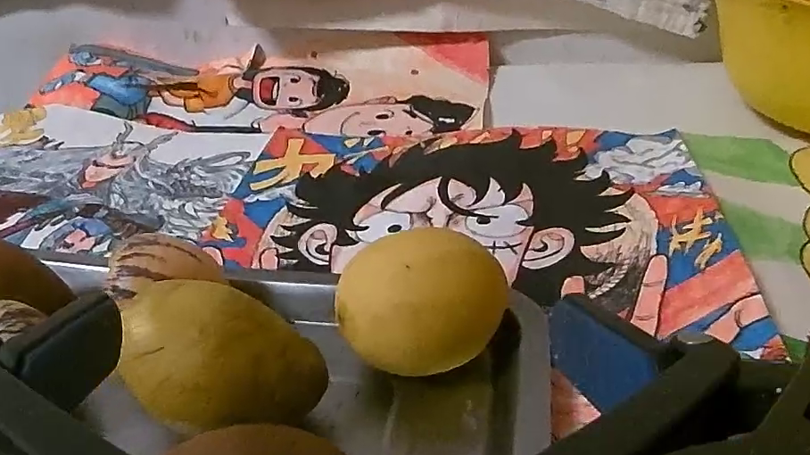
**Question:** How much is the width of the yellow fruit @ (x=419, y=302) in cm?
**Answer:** 6.1 cm

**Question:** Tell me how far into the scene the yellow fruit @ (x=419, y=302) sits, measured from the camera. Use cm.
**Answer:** 21.8 cm

